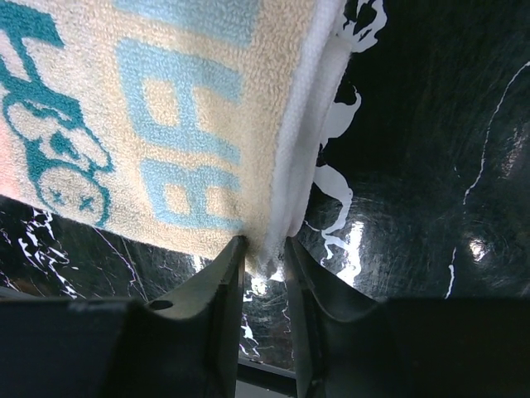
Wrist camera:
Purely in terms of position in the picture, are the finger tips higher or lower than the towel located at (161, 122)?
Lower.
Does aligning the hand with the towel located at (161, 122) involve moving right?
Nope.
